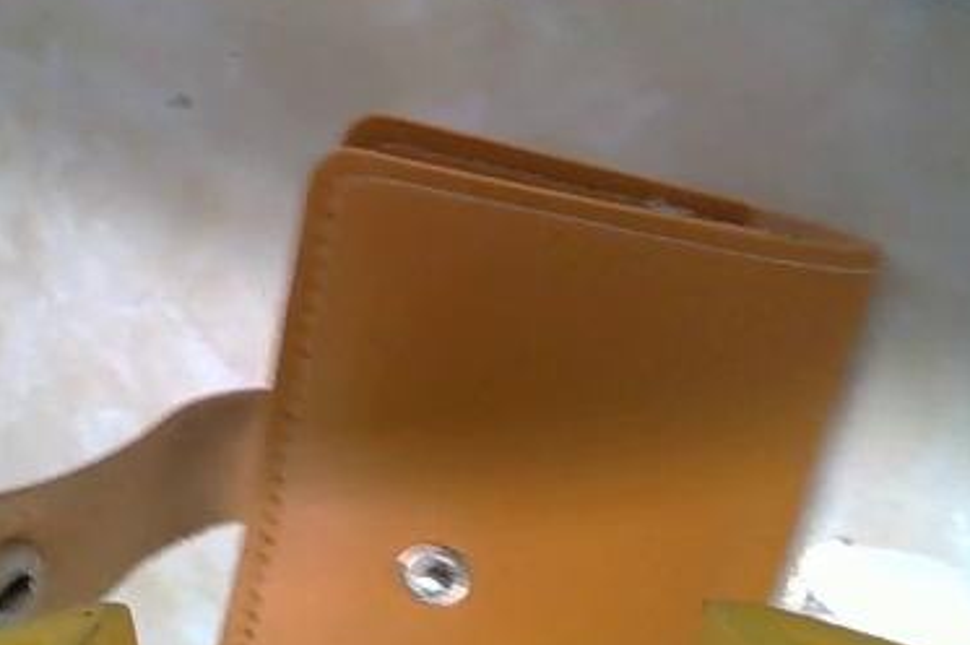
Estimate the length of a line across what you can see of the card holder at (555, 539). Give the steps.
Actual span ≈ 7.3 cm
Edges: (255, 466), (774, 590)
Apparent span = √((774 - 255)² + (590 - 466)²) = 534 px
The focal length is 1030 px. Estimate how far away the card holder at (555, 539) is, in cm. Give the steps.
Depth = focal length · actual span / apparent span = 1030 · 7.3 / 534 = 14.1 cm
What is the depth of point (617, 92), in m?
0.159
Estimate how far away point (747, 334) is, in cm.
12.8
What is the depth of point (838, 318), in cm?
13.0
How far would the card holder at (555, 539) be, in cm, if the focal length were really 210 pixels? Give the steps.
Depth = focal length · actual span / apparent span = 210 · 7.3 / 534 = 2.9 cm
